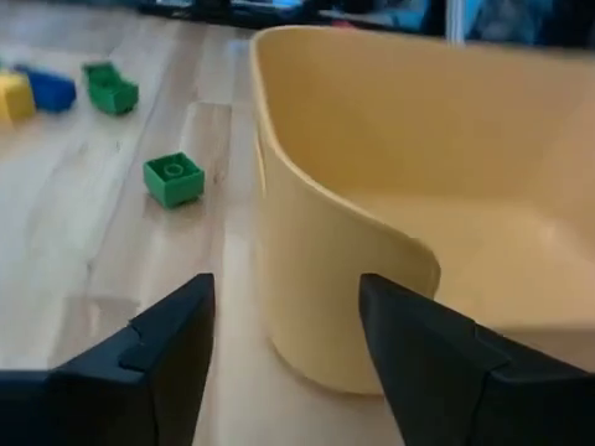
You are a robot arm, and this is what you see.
width of the green block seen at (172, 174)? (Unit: cm)
3.9
which one closer to camera, the green block seen at (172, 174) or the blue block seen at (53, 91)?
green block
Looking at this photo, what's the depth of the yellow tray seen at (450, 154)? (Unit: cm)
29.7
